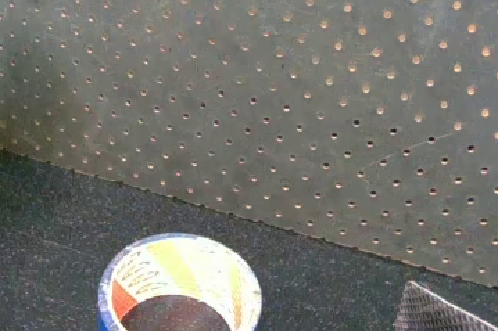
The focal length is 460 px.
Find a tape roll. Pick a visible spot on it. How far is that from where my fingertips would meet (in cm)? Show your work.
Where the fingertips would meet: at (191, 292), depth ~ 9.9 cm
Tape roll: at (179, 295), depth ~ 30.7 cm
Ahead = object depth - fingertip depth = 30.7 - 9.9 = 20.8 cm
Right of the fingertips ~ -0.7 cm
Down from the fingertips ~ 6.7 cm
Straight-line distance = sqrt(ahead**2 + right**2 + down**2) = sqrt(20.8**2 + (-0.7)**2 + 6.7**2) = 21.9 cm
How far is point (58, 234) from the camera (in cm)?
35.3
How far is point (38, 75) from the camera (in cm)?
41.0
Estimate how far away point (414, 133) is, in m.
0.324
